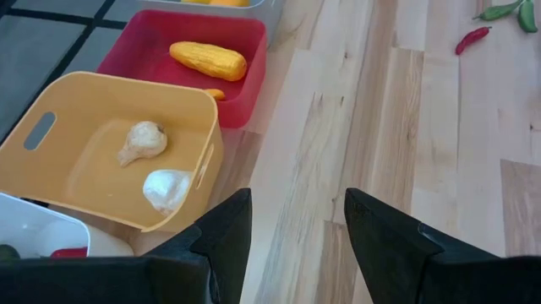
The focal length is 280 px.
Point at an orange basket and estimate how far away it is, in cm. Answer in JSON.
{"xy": [111, 152], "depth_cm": 34.3}
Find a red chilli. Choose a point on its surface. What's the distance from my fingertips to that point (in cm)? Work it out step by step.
Where the fingertips would meet: at (298, 202), depth ≈ 11.0 cm
Red chilli: at (472, 38), depth ≈ 36.5 cm
Ahead = object depth - fingertip depth = 36.5 - 11.0 = 25.5 cm
Right of the fingertips ≈ 25.8 cm
Down from the fingertips ≈ -17.6 cm
Total distance = √(ahead² + right² + down²) = √(25.5² + 25.8² + (-17.6)²) = 40.3 cm
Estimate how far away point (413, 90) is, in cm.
34.7
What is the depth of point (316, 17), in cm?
42.1
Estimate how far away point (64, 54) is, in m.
1.654
